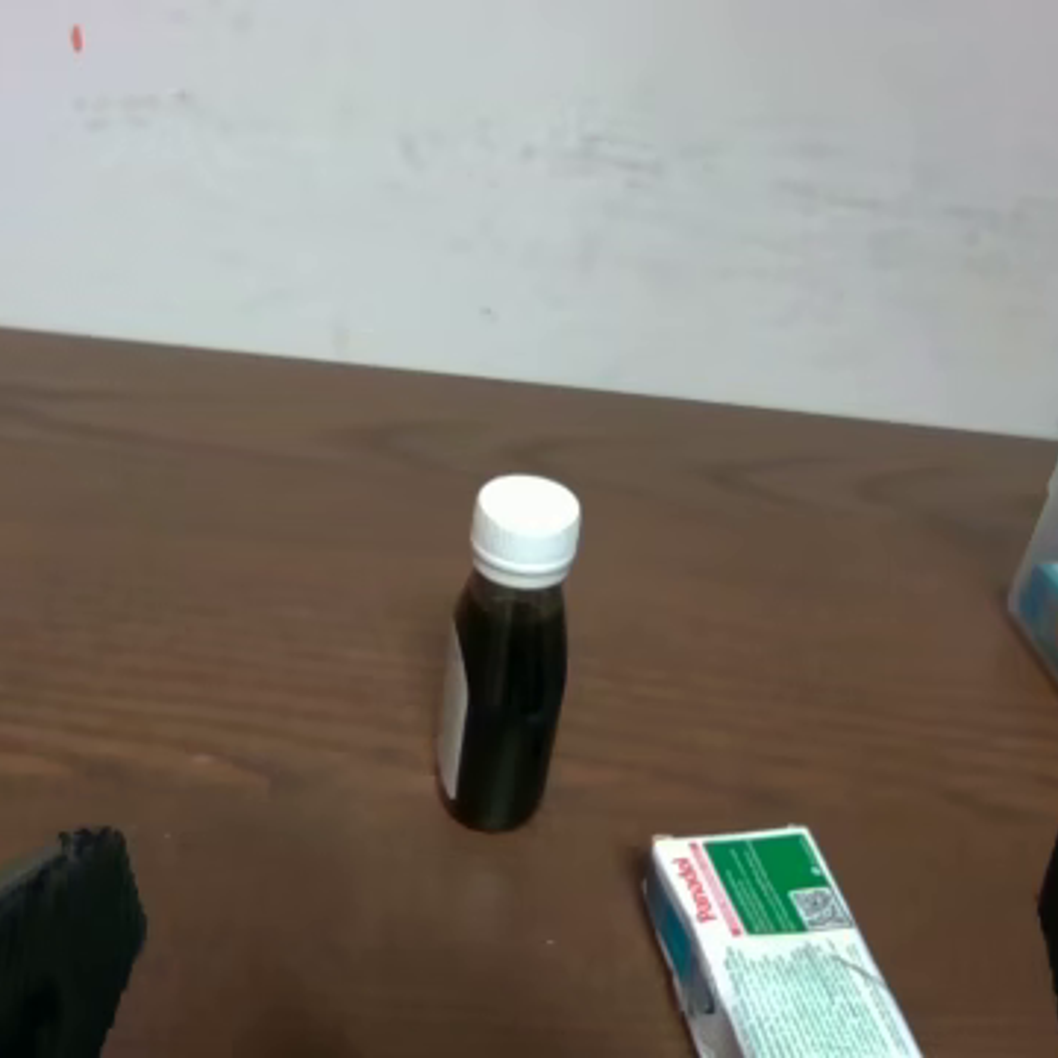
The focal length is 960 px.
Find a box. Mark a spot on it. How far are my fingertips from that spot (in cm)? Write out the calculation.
Where the fingertips would meet: pixel (555, 870), depth ≈ 9.5 cm
Box: pixel (780, 985), depth ≈ 24.2 cm
Forward = object depth − fingertip depth = 24.2 − 9.5 = 14.7 cm
Right of the fingertips ≈ 5.6 cm
Down from the fingertips ≈ 8.2 cm
Distance = √(forward² + right² + down²) = √(14.7² + 5.6² + 8.2²) = 17.7 cm
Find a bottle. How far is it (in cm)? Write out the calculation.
Position in the image: (506, 677)
Opposite edges: (450, 646), (566, 661)
Apparent size = √((566 − 450)² + (661 − 646)²) = 117 px
Actual size ≈ 3.5 cm
Depth = focal length × actual size ÷ apparent size = 960 × 3.5 ÷ 117 = 28.7 cm
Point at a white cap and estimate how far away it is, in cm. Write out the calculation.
Position in the image: (524, 530)
Opposite edges: (518, 587), (532, 476)
Apparent size = √((532 − 518)² + (587 − 476)²) = 112 px
Actual size ≈ 3.2 cm
Depth = focal length × actual size ÷ apparent size = 960 × 3.2 ÷ 112 = 27.4 cm
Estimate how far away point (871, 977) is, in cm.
24.6
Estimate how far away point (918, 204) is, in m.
0.576
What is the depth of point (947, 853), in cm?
33.1
